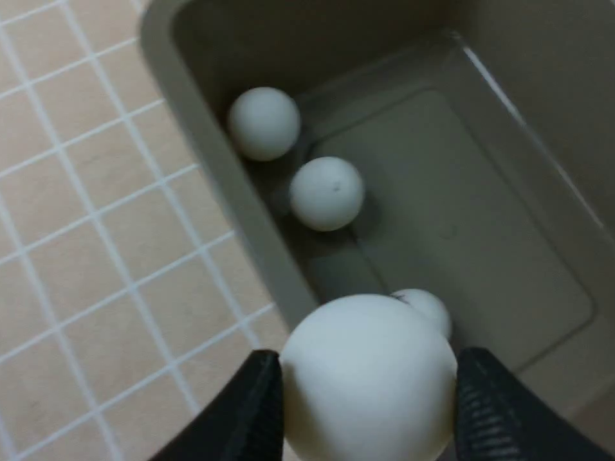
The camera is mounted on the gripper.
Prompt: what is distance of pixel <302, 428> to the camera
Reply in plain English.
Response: Looks like 10.8 centimeters.

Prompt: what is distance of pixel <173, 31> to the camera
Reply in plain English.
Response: Looks like 25.0 centimeters.

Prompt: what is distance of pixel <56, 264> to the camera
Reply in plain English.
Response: Looks like 31.1 centimeters.

